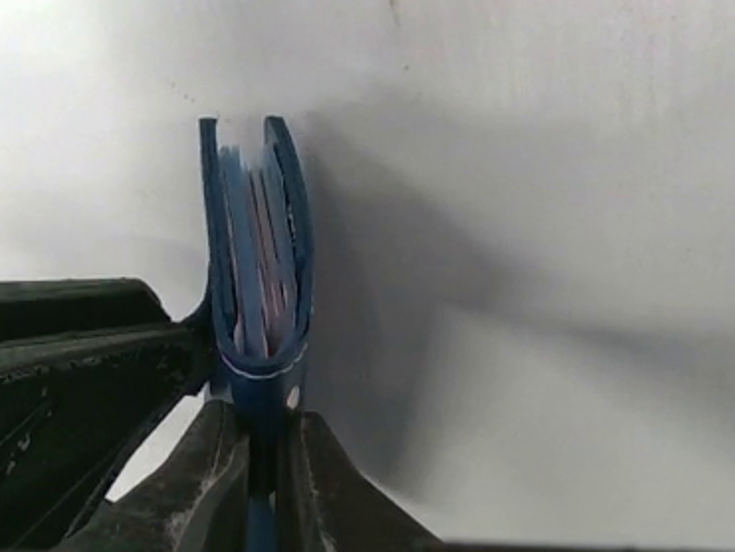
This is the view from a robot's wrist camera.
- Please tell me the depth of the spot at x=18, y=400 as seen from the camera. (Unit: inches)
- Roughly 5.5 inches
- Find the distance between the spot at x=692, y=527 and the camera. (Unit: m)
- Roughly 0.161 meters
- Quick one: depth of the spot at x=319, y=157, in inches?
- Roughly 7.2 inches
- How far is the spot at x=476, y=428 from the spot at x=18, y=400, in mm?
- Roughly 104 millimeters
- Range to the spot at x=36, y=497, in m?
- Roughly 0.148 meters
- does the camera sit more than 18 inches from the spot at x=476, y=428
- No
